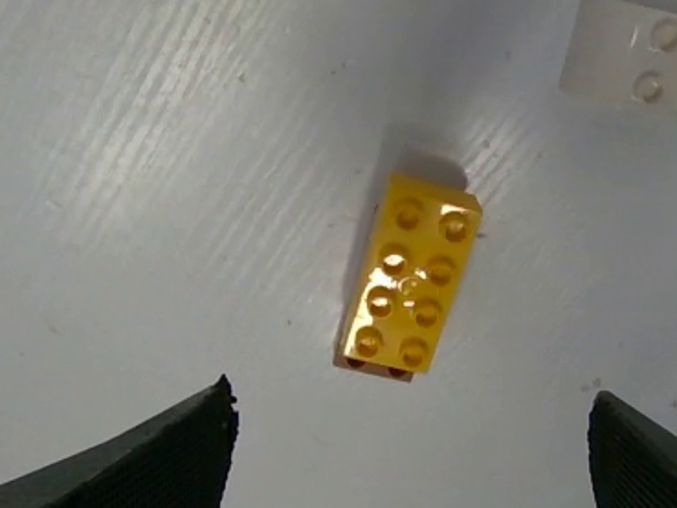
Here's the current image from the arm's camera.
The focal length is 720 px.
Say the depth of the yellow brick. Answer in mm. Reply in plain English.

The yellow brick sits about 232 mm away.

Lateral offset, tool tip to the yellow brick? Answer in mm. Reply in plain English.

That's 2 mm right.

